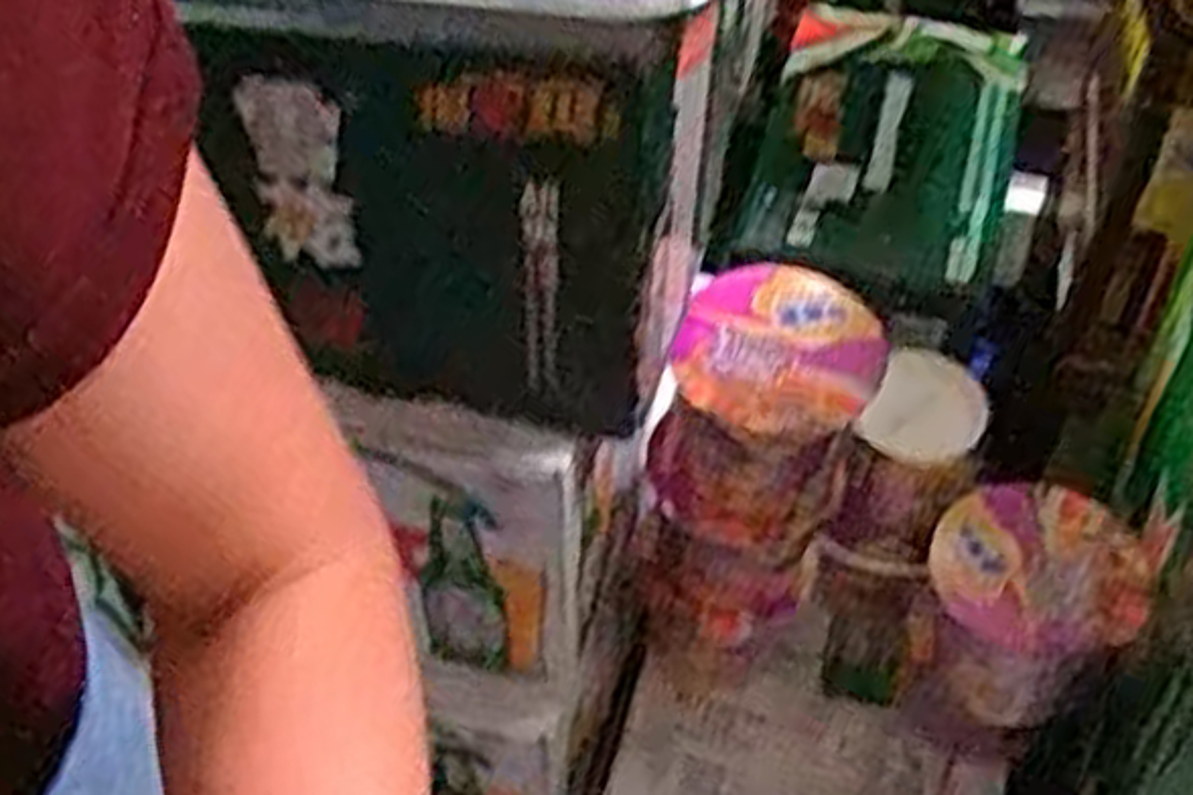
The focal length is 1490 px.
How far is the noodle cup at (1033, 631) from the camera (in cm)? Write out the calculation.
Edges: (1006, 481), (1006, 749)
True span ~ 14.8 cm
Span in pixels = 749 - 481 = 268 px
Depth = focal length * true span / span in pixels = 1490 * 14.8 / 268 = 82.3 cm
